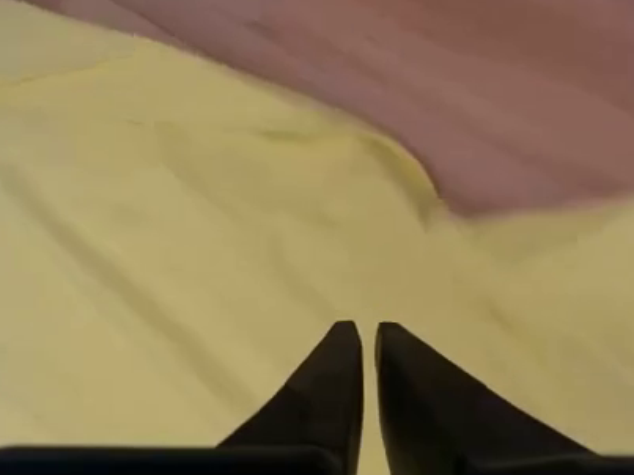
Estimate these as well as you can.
- Robot, how far forward along the approach axis is the yellow cloth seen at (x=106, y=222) from your fingertips?
- 163 mm
- Horizontally speaking, is the yellow cloth right of the tool tip? Write 1 for yes and 0 for no.
- 0
